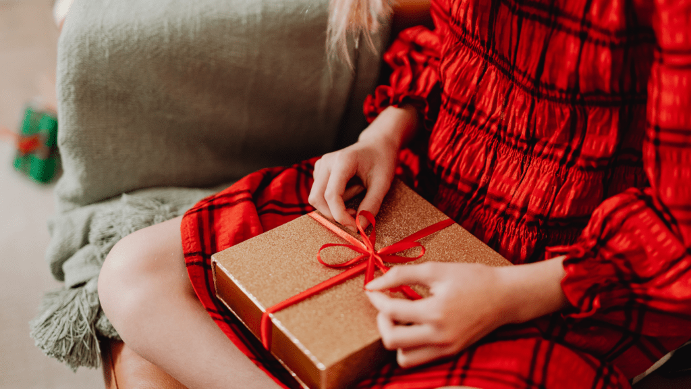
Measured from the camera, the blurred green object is 102.7 cm away.
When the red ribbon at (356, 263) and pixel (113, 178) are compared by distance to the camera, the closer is the red ribbon at (356, 263).
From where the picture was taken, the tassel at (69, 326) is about 62.0 cm away.
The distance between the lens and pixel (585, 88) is 48.5 cm.
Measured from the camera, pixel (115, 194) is 71.2 cm away.
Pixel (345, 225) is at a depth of 51.6 cm.
